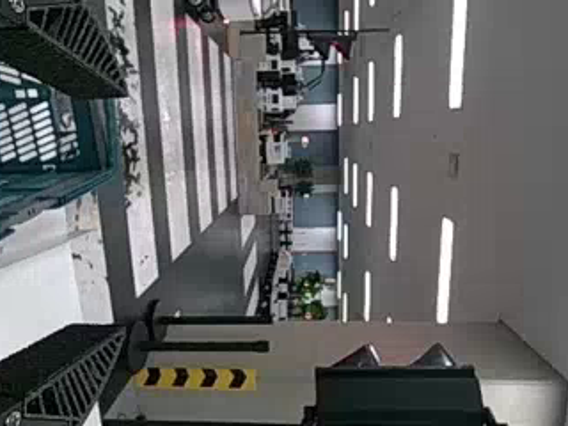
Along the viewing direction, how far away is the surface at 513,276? about 2.92m
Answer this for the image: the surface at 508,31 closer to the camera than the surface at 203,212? yes
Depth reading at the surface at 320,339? about 2.91m
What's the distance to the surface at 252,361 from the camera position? about 2.64m
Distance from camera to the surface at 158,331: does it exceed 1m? yes
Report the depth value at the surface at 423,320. about 5.00m
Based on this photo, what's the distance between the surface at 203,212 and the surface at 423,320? about 3.12m
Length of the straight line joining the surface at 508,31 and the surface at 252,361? about 3.09m
